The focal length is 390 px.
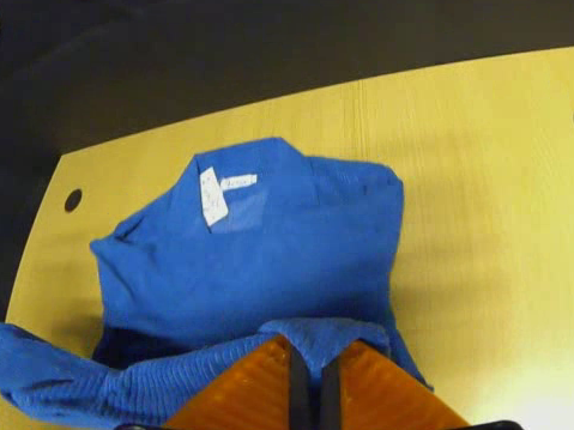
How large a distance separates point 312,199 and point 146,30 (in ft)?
1.035

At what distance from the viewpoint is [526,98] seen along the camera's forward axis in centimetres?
38.6

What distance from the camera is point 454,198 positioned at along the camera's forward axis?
0.376m

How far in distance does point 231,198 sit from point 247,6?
0.273 meters

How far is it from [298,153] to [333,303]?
21.6cm

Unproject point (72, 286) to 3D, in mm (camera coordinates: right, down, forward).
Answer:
(-362, 146, 569)

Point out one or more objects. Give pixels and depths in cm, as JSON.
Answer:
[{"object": "shirt", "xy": [265, 250], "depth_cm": 43.2}]

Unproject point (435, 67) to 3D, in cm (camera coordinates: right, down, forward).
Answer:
(20.6, -22.8, 46.5)

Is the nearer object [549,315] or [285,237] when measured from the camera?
[549,315]

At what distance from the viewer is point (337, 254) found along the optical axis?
0.391m

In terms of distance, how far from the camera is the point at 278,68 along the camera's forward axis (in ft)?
1.601

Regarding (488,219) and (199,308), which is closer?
(488,219)

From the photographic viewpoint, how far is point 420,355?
318 millimetres

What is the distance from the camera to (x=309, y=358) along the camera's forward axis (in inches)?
4.88

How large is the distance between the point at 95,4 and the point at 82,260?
0.456m

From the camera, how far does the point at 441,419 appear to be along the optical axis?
0.082 m

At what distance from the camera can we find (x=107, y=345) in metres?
0.441

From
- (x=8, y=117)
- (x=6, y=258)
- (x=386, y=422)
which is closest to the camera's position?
(x=386, y=422)
